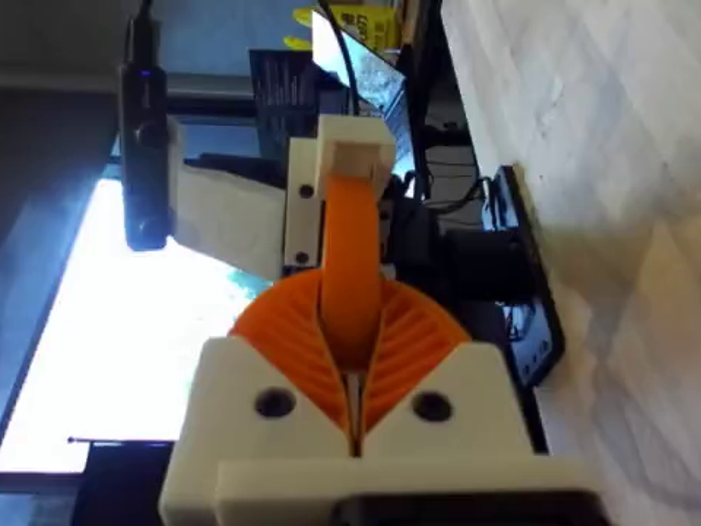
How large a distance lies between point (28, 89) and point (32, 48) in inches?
11.49

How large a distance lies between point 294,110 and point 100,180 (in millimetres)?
1577

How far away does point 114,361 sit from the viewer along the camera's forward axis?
2452 millimetres

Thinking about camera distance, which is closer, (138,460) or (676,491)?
(676,491)

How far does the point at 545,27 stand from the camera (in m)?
0.440

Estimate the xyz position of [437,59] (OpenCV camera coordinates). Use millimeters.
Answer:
(201, -475, 1240)

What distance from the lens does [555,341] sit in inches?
15.28

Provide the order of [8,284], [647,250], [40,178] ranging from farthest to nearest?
[40,178], [8,284], [647,250]

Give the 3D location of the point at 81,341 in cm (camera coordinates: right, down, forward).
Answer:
(-127.1, 36.8, 248.5)

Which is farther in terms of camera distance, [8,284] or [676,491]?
[8,284]

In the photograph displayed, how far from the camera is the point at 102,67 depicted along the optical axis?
3.332 m

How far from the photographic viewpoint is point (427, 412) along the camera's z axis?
0.116 m

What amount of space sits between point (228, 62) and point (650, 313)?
342.4 centimetres

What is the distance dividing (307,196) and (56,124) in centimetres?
356.7

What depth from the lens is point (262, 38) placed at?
10.437 feet

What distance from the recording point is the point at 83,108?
3.363 meters

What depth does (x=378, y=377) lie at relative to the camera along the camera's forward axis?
0.421ft

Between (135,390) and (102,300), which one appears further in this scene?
(102,300)

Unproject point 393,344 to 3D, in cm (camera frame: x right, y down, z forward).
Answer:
(1.1, 2.1, 13.8)

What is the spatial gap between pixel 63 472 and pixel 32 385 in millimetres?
436

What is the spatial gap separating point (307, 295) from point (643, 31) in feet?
0.902

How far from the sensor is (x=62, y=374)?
2.383 metres

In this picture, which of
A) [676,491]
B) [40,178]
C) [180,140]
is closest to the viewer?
[676,491]
